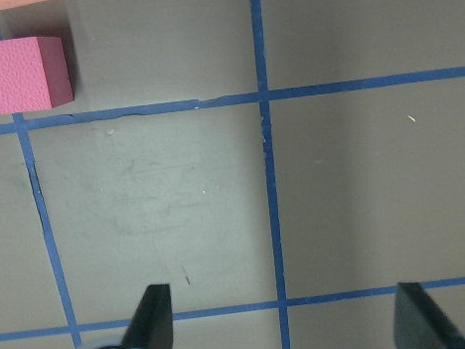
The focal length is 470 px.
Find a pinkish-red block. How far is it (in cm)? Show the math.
Pixel: (18, 75)
Endpoints: (14, 38), (23, 112)
Size in the image = √((23 - 14)² + (112 - 38)²) = 75 px
Physical size ≈ 5.9 cm
Depth = focal length · physical size / size in the image = 470 · 5.9 / 75 = 37.0 cm
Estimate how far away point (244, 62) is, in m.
0.446
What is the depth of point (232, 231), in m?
0.501
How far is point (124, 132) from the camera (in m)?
0.463
